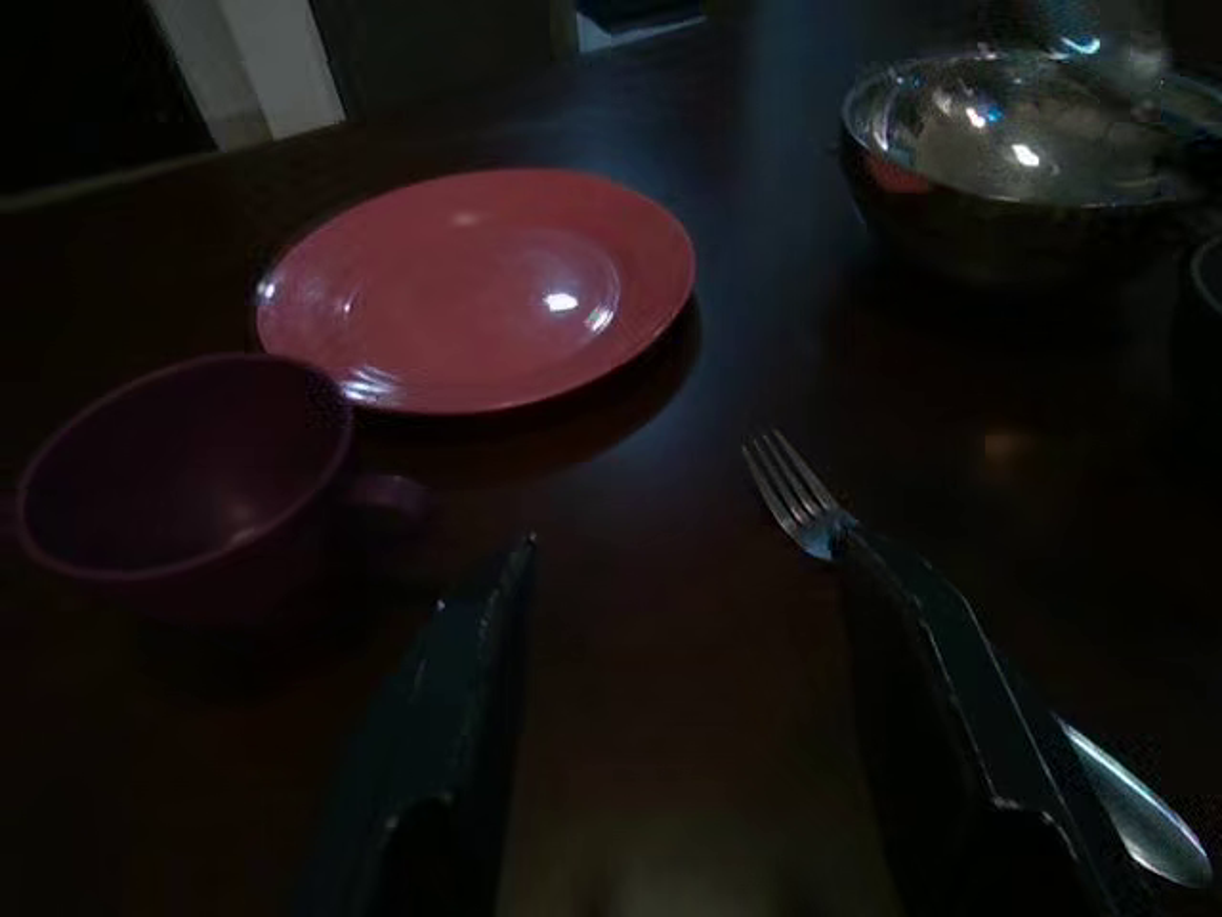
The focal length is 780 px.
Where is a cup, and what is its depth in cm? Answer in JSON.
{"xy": [188, 497], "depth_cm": 26.5}
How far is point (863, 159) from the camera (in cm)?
35.9
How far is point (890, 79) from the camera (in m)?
0.387
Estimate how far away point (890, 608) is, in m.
0.085
